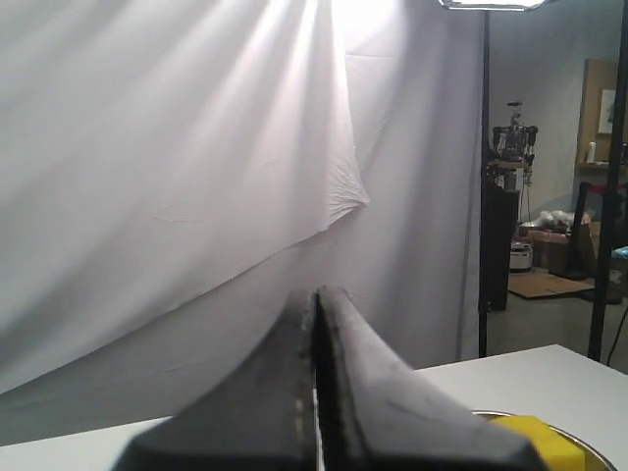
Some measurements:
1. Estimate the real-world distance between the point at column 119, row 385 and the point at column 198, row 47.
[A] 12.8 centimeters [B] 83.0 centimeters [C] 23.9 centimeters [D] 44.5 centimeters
[B] 83.0 centimeters
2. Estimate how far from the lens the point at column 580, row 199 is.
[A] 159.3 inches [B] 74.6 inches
[A] 159.3 inches
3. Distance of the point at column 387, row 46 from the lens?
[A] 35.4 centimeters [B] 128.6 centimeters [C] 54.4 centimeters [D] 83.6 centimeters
[B] 128.6 centimeters
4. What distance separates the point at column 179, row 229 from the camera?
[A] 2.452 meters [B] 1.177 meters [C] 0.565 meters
[B] 1.177 meters
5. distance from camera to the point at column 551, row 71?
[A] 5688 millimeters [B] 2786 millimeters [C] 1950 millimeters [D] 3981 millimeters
[D] 3981 millimeters
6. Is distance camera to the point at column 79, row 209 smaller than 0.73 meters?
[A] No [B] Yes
[A] No
